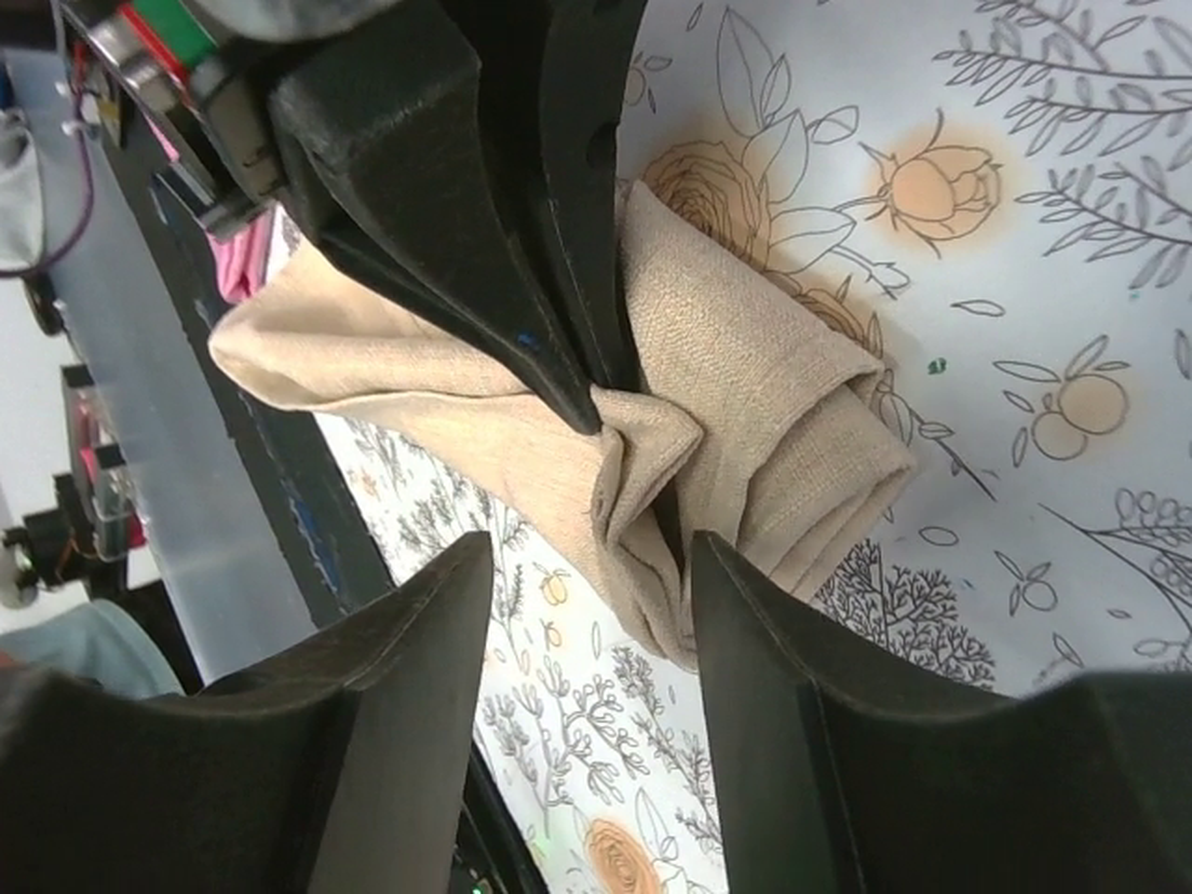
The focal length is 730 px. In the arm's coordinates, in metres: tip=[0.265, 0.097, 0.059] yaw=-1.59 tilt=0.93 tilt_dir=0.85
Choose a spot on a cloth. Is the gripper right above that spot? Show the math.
Cloth: at (755, 418)
Where the gripper would land: (634, 530)
Offset right in the image ≈ 0.022 m
Offset up in the image ≈ 0.027 m
Image right, in the arm's axes = (cos(yaw), sin(yaw)) = (cos(-1.59), sin(-1.59)) = (-0.019, -1.000)
Image up, in the arm's axes = (-sin(yaw), cos(yaw)) = (1.000, -0.019)
Move = offset right × image right + offset up × image up = 0.022 × (-0.019, -1.000) + 0.027 × (1.000, -0.019) = (0.027, -0.023) m
New position = tip + move = (0.265, 0.097) + (0.027, -0.023) = (0.292, 0.074) m
Length of the move = √(0.027² + (-0.023)²) = 0.035 m
Lined up (within 0.02 m)? 0.035 ≥ 0.02, so no
